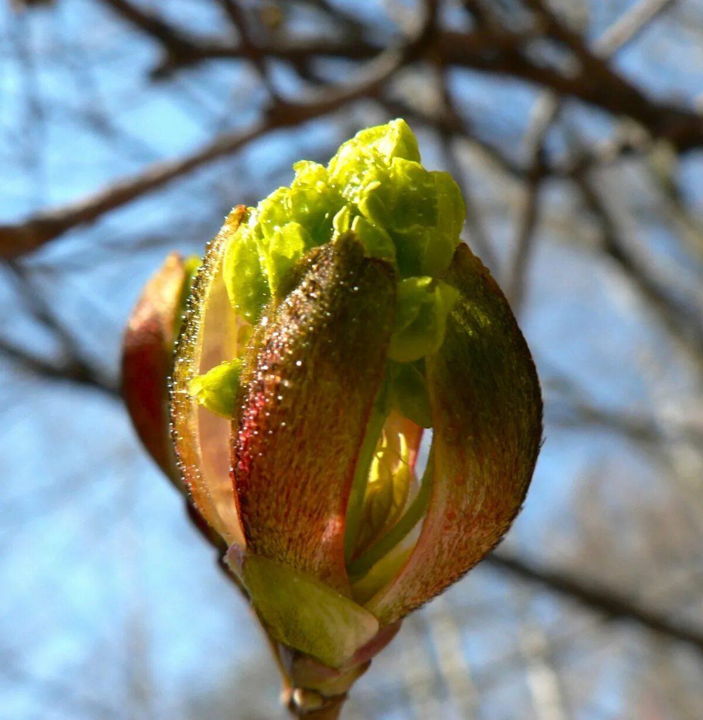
The bud at pixel (353, 405): how long?
24mm.

How big is the reddish bud scale at pixel (310, 406) along its longest side?
13mm.

How broad is the bud at pixel (353, 405)?
15mm.

